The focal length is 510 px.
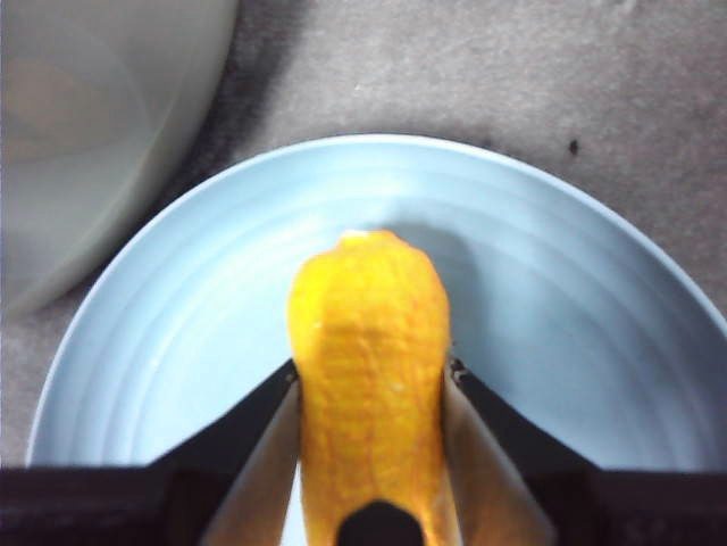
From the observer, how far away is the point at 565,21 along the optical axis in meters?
0.15

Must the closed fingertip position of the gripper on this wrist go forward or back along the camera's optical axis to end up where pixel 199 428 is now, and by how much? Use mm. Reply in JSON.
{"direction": "forward", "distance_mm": 27}

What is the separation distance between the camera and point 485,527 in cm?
9.3

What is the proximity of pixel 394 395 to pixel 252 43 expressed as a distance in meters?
0.14

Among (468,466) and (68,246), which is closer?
(468,466)

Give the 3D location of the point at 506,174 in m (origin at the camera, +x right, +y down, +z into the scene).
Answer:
(0.033, -0.024, 0.127)

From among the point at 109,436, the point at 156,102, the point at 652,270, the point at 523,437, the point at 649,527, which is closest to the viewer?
the point at 649,527

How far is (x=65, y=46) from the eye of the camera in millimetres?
114

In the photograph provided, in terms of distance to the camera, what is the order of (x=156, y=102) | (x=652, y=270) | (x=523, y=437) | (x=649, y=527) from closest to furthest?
(x=649, y=527)
(x=523, y=437)
(x=652, y=270)
(x=156, y=102)

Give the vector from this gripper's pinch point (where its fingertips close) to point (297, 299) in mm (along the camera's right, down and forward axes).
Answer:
(-18, -19, -14)

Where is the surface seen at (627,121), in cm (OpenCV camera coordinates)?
(6.9, -4.1, 14.0)

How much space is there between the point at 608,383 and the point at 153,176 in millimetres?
138

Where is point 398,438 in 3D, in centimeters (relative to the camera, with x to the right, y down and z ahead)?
(0.5, 3.5, 10.6)

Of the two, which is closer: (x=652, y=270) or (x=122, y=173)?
(x=652, y=270)

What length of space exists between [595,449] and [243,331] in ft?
0.34

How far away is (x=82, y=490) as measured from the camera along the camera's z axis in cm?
5.4

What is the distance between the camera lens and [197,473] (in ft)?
0.21

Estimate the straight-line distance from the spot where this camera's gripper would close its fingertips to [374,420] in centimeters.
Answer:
2.8

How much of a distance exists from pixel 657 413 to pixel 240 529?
0.10 m

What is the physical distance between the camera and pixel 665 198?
0.441 ft

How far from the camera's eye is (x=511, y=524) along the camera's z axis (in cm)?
8.2

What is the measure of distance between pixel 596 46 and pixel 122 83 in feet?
0.42

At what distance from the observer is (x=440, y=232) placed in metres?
0.14

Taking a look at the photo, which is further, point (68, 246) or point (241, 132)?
point (241, 132)

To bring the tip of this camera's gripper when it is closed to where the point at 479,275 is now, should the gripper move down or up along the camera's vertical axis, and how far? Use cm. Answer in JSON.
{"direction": "up", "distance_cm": 2.5}

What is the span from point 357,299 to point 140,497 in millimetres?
64

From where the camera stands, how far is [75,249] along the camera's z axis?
0.491 ft
